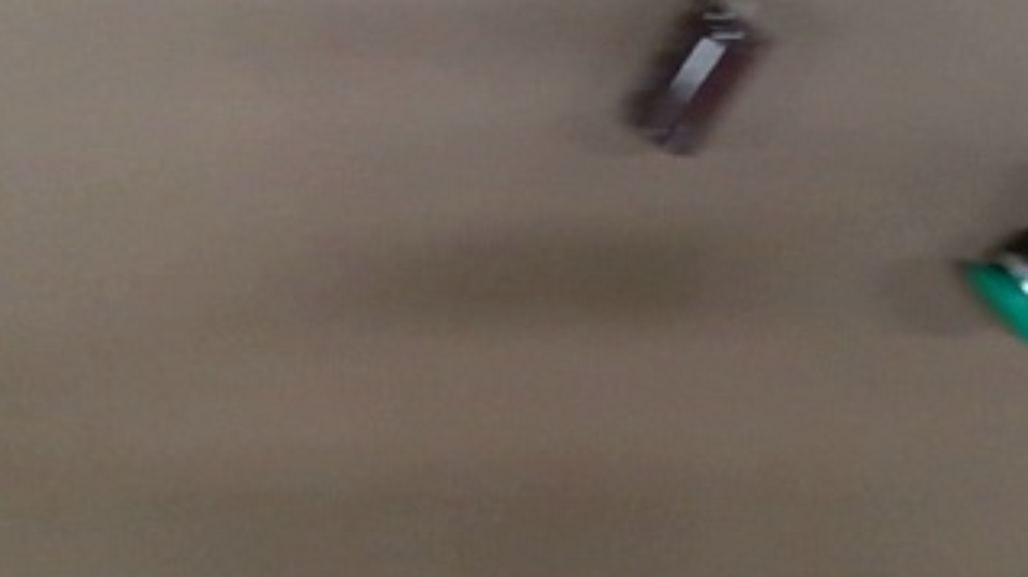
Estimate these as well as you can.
- Give the depth of the glossy maroon cylindrical capacitor relative to the camera. Use a full sentence.
- The glossy maroon cylindrical capacitor lies at roughly 423mm from the camera.
- Determine whether the glossy maroon cylindrical capacitor is narrower than 60mm.
- Yes
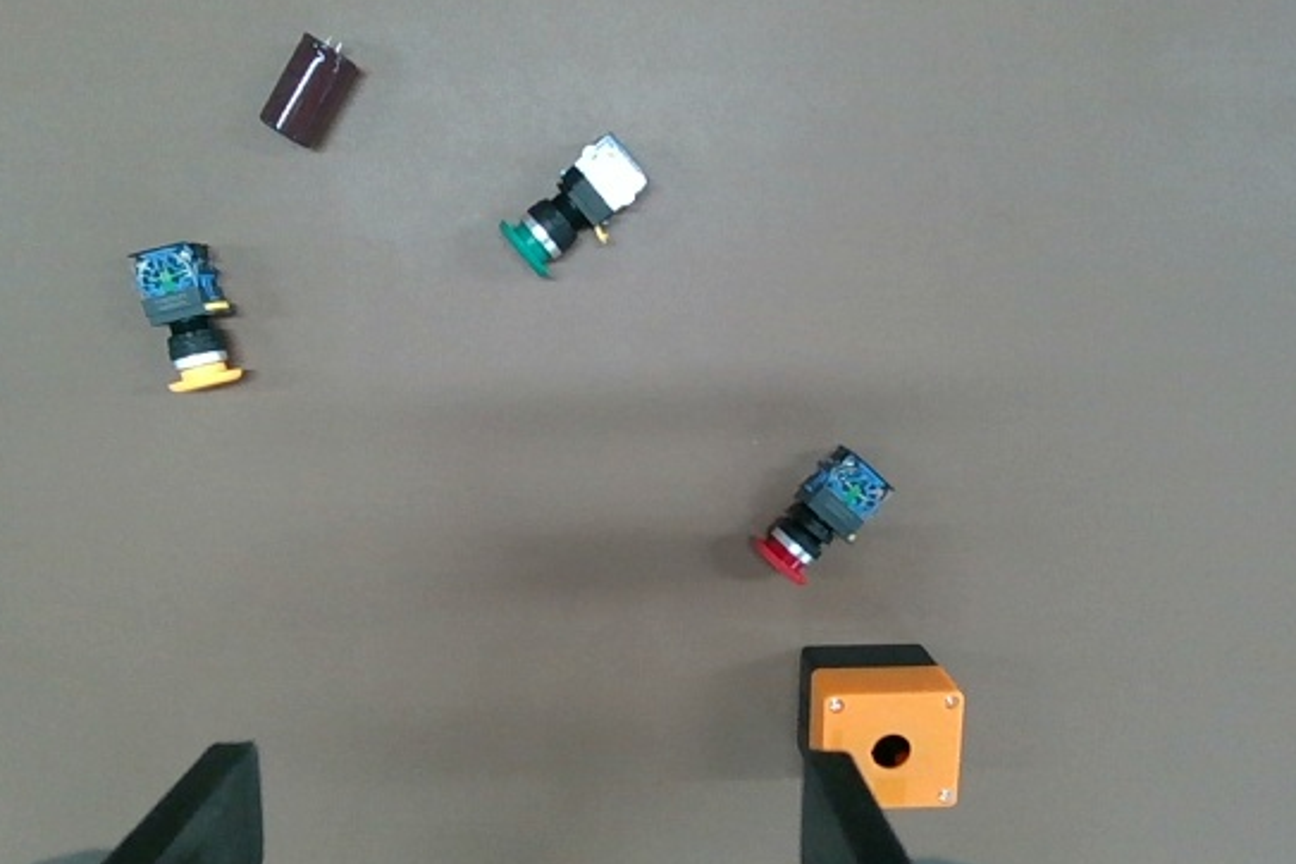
- Give the depth of the glossy maroon cylindrical capacitor relative to the camera. Use a full sentence.
- The glossy maroon cylindrical capacitor lies at roughly 474mm from the camera.
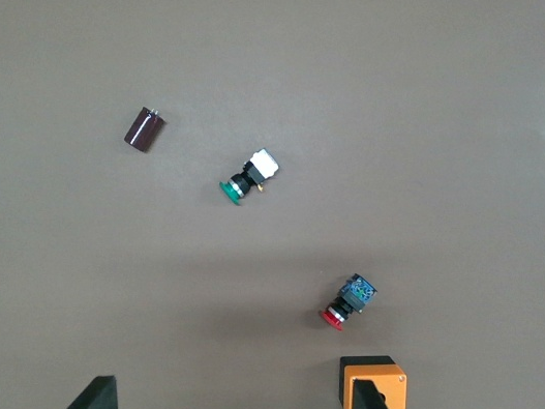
- Give the depth of the glossy maroon cylindrical capacitor relative to the camera. Use a full sentence.
- The glossy maroon cylindrical capacitor lies at roughly 514mm from the camera.
